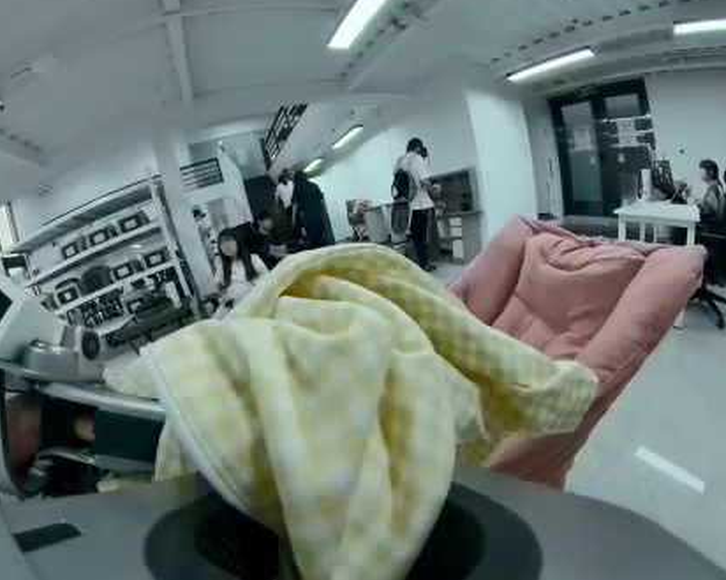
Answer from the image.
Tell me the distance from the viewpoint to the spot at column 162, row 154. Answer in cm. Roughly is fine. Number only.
243
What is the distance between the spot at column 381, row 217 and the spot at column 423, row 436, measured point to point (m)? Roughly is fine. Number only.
5.24
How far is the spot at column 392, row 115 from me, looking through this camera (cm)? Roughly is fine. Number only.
428
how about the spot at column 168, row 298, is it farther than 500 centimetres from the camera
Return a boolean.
False
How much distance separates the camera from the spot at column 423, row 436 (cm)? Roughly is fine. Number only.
7
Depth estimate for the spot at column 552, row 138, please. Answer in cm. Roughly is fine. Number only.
399
